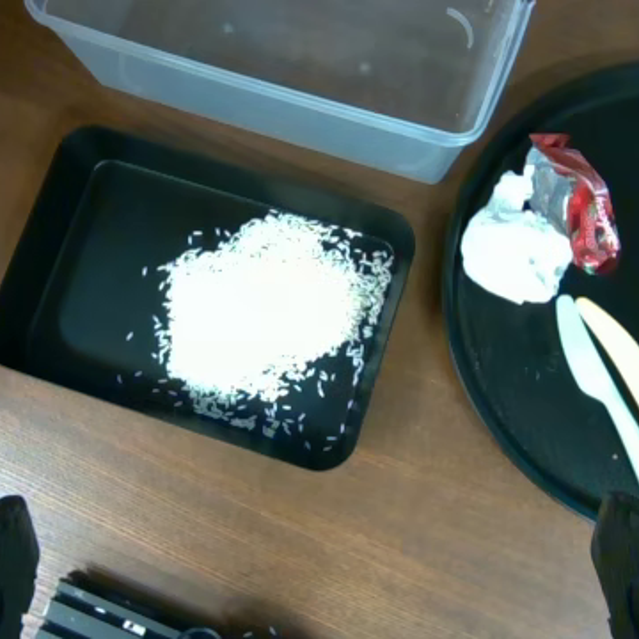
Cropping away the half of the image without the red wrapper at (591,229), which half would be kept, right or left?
right

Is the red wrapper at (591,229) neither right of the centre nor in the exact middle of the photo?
no

